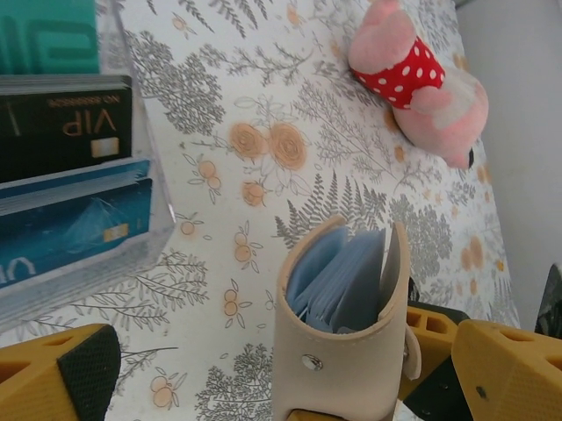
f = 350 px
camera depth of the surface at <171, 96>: 9 in.
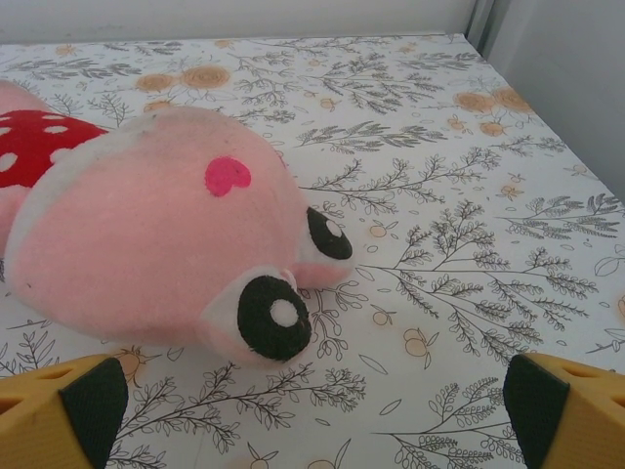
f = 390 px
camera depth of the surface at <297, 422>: 6 in.
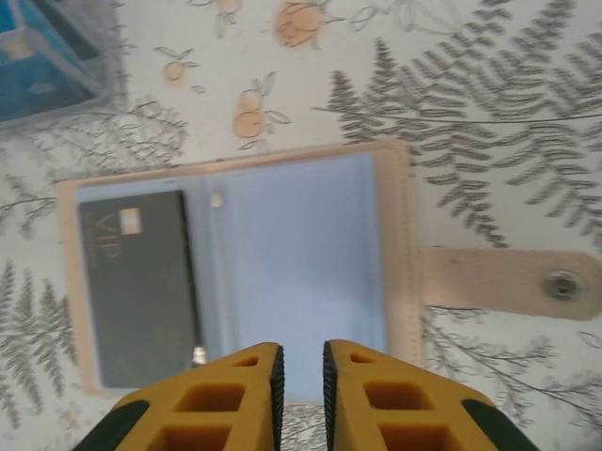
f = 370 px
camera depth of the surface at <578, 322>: 5 in.
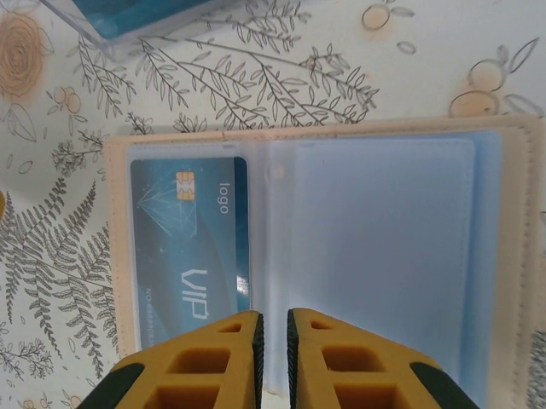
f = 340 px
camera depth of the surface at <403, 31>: 4 in.
